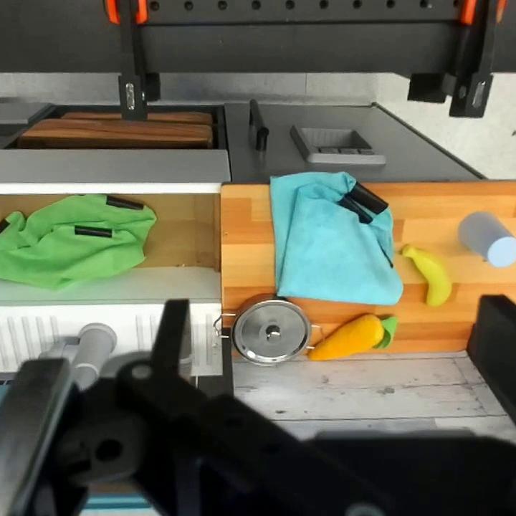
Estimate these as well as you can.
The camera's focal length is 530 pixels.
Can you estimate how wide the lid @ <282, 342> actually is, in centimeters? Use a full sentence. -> The lid @ <282, 342> measures 10.4 cm across.
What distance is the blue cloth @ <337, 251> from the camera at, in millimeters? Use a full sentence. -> The blue cloth @ <337, 251> has a depth from the camera of 626 mm.
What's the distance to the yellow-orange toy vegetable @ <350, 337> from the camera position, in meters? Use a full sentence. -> From the lens, the yellow-orange toy vegetable @ <350, 337> is about 0.693 m away.
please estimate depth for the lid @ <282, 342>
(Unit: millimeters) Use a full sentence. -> Along the camera's viewing axis, the lid @ <282, 342> is 694 mm out.
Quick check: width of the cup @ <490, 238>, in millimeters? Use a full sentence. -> For the cup @ <490, 238>, the width is 41 mm.
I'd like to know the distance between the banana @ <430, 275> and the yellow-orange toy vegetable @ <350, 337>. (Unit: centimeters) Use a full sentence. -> The Euclidean distance from the banana @ <430, 275> to the yellow-orange toy vegetable @ <350, 337> measures 13.4 cm.
